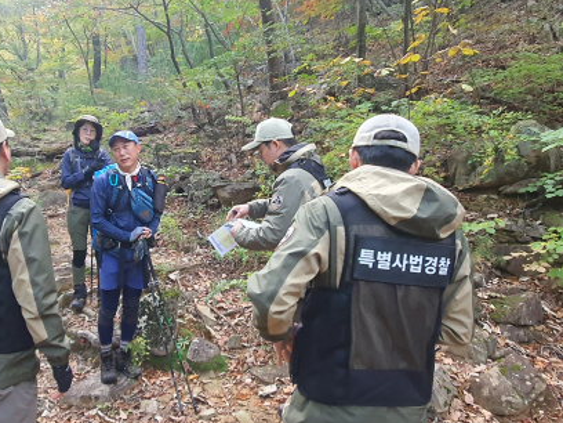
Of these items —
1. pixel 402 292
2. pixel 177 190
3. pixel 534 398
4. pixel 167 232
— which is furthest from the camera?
pixel 177 190

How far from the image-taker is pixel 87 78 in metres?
18.4

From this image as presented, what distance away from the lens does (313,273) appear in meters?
1.79

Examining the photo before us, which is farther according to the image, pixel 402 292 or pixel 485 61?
pixel 485 61

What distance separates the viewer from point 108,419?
3.60 m

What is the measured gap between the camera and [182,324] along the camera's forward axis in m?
4.86

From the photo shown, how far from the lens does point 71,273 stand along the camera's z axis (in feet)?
19.7

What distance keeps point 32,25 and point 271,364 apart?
19.6 metres

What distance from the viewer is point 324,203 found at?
1873 mm

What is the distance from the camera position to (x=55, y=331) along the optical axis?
83.6 inches

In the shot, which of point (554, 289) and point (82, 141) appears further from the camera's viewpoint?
point (554, 289)

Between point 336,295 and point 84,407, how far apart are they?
10.5 ft

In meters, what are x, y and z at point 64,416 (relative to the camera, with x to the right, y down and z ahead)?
(-2.02, 1.90, 3.60)

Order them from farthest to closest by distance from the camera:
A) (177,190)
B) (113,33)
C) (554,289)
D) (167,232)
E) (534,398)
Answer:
(113,33), (177,190), (167,232), (554,289), (534,398)

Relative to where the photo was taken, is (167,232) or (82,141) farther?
(167,232)

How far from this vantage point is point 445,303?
2201 millimetres

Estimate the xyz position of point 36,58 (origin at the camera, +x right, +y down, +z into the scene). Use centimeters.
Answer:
(-1361, -846, 2239)

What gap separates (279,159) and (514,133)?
16.2ft

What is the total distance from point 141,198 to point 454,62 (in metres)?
9.35

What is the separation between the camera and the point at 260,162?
29.7 feet

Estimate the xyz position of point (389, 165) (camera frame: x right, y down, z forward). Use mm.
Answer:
(458, -198, 1996)

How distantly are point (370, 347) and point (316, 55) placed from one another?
35.6 feet

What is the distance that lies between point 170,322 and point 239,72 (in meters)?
8.09
